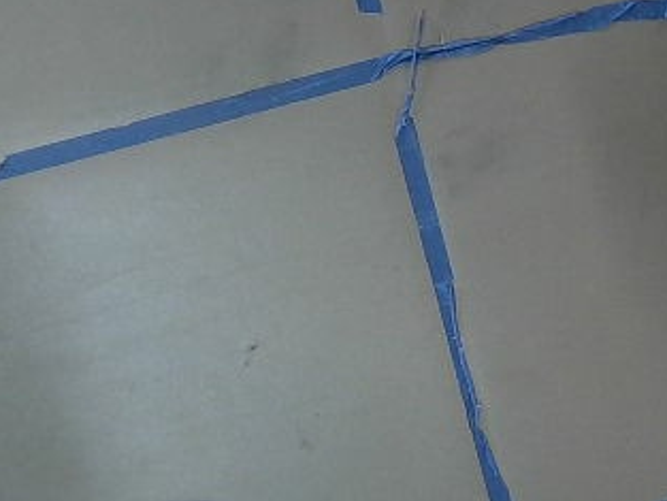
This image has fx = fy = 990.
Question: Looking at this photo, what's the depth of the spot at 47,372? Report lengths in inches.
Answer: It's 19 in away.

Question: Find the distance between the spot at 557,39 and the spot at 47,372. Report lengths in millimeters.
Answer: Around 277 mm.

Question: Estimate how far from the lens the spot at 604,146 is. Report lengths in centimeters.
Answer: Estimated at 43 cm.

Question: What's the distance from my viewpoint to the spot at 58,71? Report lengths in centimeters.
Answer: Somewhere near 44 cm.

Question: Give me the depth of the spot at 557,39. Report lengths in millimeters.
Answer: 419 mm.

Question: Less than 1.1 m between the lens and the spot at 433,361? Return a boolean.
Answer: true

